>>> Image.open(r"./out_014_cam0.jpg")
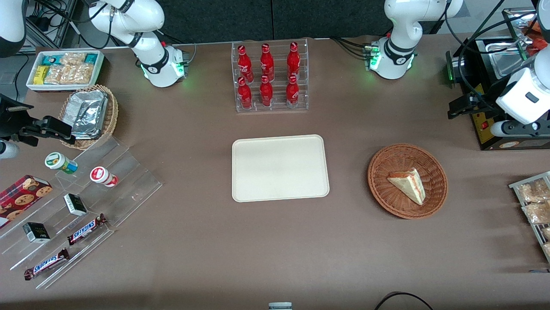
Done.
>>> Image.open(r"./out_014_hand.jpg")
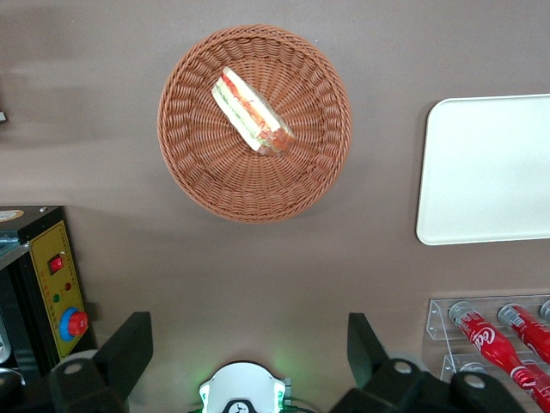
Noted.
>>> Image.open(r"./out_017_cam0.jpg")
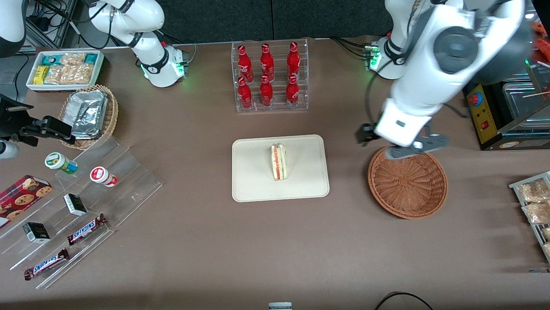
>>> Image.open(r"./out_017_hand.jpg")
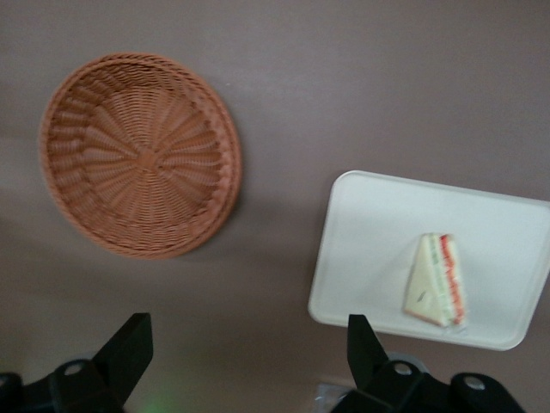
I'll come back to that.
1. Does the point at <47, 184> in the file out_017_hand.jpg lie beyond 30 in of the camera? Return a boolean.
false
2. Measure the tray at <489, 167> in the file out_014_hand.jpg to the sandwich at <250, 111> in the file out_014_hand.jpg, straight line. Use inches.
Approximately 17.5 in.
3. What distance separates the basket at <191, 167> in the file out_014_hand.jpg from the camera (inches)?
I'd estimate 21.5 in.
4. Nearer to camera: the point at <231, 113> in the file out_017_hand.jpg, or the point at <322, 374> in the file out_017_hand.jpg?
The point at <231, 113> in the file out_017_hand.jpg, it seems.
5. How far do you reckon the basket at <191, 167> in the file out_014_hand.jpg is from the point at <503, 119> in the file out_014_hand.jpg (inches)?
It's about 21.0 in.
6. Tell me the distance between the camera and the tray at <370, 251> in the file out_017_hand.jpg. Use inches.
Maybe 21.8 in.
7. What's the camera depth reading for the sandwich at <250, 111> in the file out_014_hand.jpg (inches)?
About 17.5 in from the camera.
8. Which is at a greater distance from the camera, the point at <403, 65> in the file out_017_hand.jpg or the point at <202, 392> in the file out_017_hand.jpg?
The point at <202, 392> in the file out_017_hand.jpg is the more distant one.
